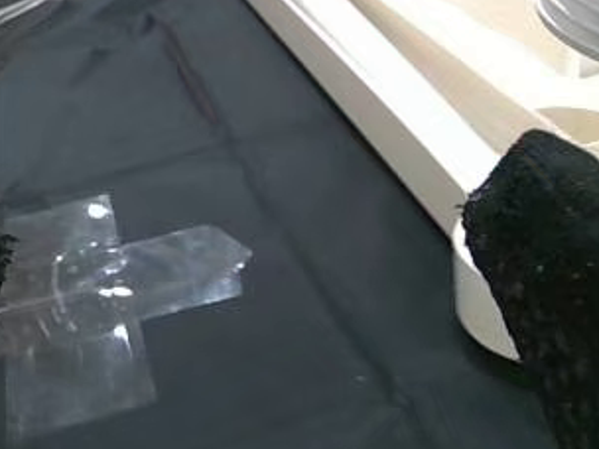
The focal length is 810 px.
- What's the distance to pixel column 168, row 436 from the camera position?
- 28.5 centimetres
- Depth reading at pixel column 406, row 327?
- 32.3 centimetres
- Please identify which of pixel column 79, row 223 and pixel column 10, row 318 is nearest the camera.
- pixel column 10, row 318
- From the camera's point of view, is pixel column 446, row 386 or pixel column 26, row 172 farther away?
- pixel column 26, row 172
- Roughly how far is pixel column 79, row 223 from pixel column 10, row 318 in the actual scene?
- 7.1 centimetres
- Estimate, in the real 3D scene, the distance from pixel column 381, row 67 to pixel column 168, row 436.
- 23.3 centimetres
